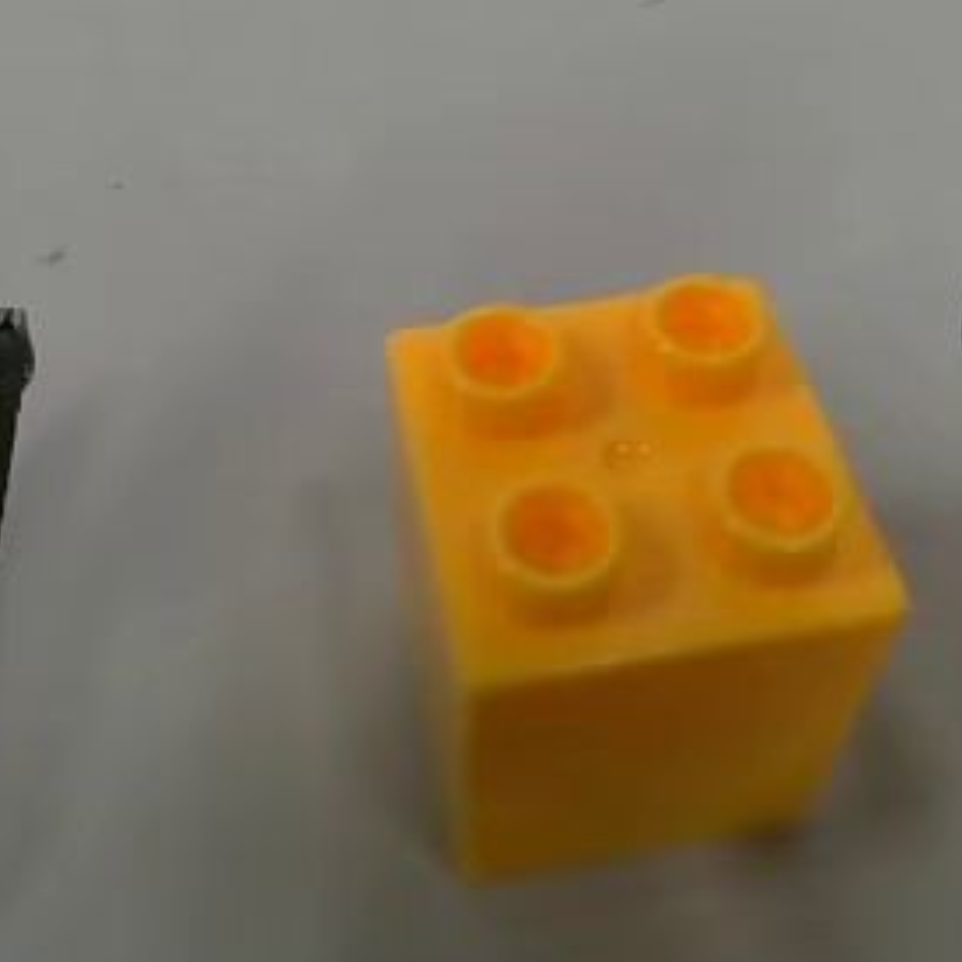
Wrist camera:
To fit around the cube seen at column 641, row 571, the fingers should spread 3.2 cm.
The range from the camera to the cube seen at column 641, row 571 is 9.4 cm.
